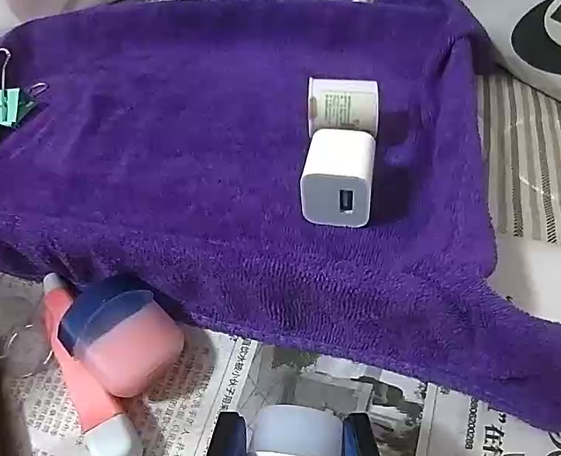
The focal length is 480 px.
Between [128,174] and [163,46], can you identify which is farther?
[163,46]

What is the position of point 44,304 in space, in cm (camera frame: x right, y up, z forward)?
(-9.4, -2.7, 17.2)

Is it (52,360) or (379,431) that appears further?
(52,360)

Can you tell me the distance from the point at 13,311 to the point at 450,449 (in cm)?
18.1

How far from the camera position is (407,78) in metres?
0.26

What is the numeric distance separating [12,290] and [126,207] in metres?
0.07

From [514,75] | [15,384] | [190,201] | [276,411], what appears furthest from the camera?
[514,75]

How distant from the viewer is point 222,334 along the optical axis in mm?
167

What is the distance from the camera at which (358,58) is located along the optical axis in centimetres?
27.2

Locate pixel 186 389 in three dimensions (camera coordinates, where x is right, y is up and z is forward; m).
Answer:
(-0.032, -0.054, 0.154)

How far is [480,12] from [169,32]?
0.20 metres

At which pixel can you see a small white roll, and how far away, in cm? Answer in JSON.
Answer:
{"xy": [343, 104], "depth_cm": 20.8}

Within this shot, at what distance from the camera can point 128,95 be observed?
0.28 meters

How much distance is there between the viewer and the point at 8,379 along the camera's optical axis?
0.16 m

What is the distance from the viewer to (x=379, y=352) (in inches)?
5.68

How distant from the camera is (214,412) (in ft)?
0.48

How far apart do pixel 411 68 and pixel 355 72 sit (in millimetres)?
32

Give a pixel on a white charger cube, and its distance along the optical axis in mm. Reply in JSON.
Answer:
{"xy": [336, 178], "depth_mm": 174}

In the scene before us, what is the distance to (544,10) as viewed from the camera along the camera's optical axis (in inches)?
8.64

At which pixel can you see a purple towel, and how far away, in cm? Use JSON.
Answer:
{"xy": [191, 166], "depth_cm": 22.3}

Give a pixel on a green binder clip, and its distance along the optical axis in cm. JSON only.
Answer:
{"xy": [5, 108], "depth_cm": 27.3}
